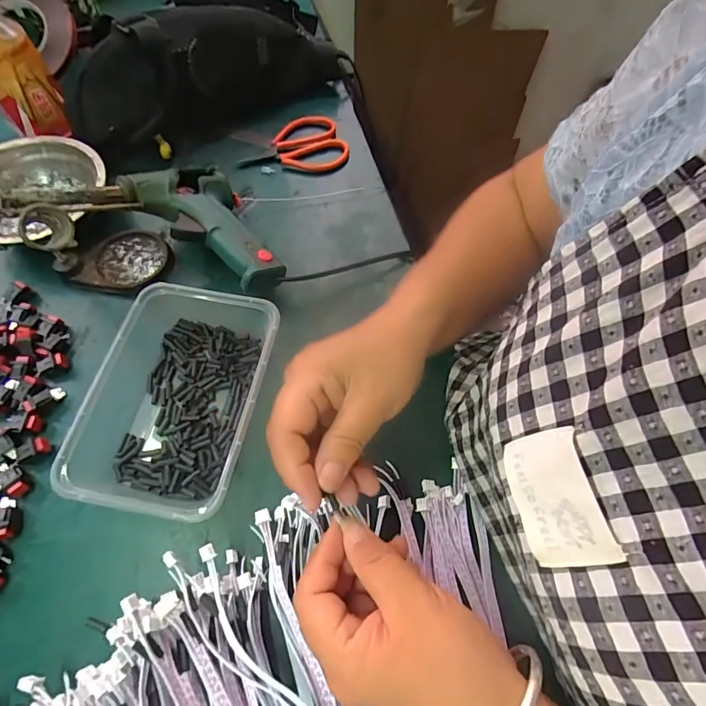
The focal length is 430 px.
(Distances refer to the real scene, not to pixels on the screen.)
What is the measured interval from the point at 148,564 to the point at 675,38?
0.413 metres

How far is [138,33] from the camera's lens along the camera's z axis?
0.373 metres

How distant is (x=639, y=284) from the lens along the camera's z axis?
186 mm

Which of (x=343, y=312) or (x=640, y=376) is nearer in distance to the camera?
(x=640, y=376)

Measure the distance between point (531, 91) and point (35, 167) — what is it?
0.794m

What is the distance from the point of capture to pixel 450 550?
281mm

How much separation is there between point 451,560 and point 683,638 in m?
0.139

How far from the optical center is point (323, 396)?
222 mm

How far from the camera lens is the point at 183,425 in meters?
0.320

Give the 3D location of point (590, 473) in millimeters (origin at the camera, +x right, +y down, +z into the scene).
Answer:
(104, 53, 189)

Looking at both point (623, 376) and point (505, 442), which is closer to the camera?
point (623, 376)

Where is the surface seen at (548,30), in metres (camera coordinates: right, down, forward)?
(0.315, -0.520, 0.695)

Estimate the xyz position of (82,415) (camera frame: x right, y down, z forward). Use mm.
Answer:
(-182, 42, 291)

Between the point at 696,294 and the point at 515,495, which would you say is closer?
the point at 696,294

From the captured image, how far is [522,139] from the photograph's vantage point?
0.874 metres

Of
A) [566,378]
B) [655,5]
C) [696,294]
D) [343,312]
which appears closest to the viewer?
[696,294]

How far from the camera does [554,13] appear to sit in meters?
0.670

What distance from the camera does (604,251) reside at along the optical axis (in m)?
0.206

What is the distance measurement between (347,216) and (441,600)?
34.1 centimetres

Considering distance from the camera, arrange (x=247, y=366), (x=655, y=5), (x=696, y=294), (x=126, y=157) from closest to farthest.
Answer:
(x=696, y=294), (x=247, y=366), (x=126, y=157), (x=655, y=5)

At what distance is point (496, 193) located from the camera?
0.339m

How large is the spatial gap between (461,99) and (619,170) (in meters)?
0.671
